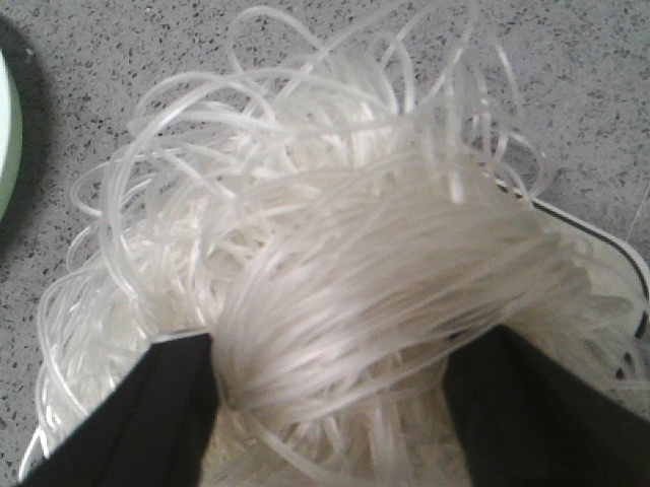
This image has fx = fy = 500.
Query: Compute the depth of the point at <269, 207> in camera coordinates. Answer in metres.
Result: 0.117 m
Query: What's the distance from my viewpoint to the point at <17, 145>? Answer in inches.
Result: 8.5 in
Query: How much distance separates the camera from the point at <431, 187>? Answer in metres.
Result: 0.114 m
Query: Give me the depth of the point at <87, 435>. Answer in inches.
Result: 3.0 in
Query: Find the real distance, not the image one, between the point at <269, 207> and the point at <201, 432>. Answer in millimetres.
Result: 50 mm
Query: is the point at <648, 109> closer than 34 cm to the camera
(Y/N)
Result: Y
